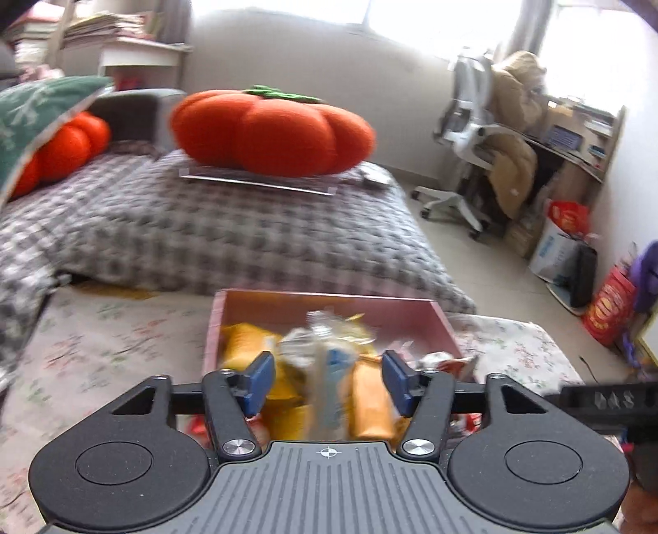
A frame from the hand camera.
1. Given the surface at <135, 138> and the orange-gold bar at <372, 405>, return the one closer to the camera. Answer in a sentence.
I'd say the orange-gold bar at <372, 405>.
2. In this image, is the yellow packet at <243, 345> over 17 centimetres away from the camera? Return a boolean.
True
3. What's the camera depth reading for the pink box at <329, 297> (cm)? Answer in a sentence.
I'd say 33.2 centimetres.
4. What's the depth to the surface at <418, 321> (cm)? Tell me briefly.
Looks like 36.5 centimetres.
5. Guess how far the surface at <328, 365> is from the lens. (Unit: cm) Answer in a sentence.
I'd say 19.9 centimetres.
